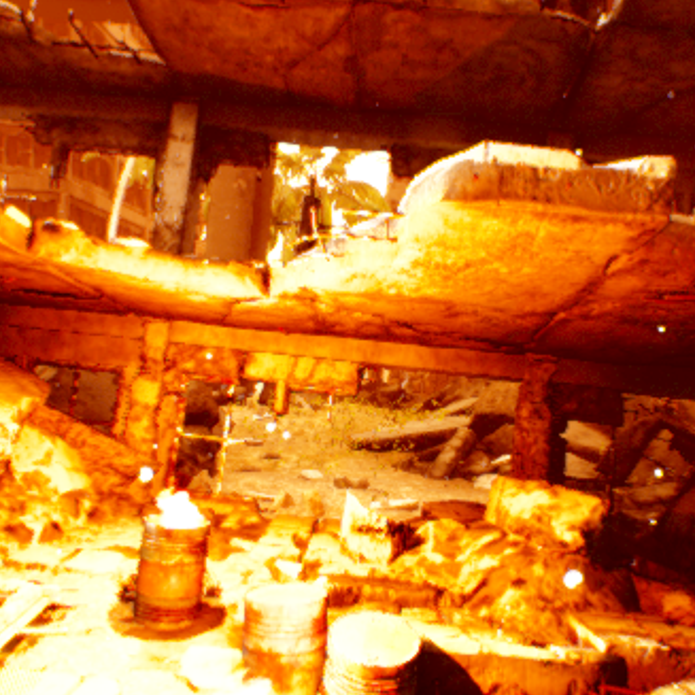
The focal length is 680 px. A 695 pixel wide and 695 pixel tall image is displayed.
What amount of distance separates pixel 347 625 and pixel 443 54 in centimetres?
639

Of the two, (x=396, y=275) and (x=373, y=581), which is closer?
(x=396, y=275)

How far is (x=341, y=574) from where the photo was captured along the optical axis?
6425 millimetres

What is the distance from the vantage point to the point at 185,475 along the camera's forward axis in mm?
9459

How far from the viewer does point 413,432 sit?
605 inches

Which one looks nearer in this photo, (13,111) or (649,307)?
(649,307)

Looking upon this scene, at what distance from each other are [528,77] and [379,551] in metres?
5.68

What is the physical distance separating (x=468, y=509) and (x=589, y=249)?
4591 millimetres

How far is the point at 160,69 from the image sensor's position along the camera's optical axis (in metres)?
9.22

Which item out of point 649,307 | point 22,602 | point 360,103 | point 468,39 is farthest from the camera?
point 360,103

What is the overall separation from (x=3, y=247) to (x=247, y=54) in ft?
12.3

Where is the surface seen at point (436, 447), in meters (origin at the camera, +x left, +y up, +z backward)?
(-1.92, -2.17, -14.38)

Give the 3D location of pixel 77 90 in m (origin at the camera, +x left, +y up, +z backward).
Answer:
(3.66, 3.46, -9.60)

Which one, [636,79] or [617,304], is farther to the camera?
[636,79]

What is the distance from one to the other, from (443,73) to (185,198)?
364 cm

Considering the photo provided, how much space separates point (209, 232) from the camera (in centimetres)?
2207

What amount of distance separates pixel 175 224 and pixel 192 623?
215 inches

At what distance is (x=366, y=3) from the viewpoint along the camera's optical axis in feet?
23.6

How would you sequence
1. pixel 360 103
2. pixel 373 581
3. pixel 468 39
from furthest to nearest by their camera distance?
1. pixel 360 103
2. pixel 468 39
3. pixel 373 581

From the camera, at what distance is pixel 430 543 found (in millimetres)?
6944

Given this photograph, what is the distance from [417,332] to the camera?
7.95m

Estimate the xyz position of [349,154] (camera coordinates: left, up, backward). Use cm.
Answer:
(-11, 750, -2733)

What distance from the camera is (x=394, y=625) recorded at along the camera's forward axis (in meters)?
4.03
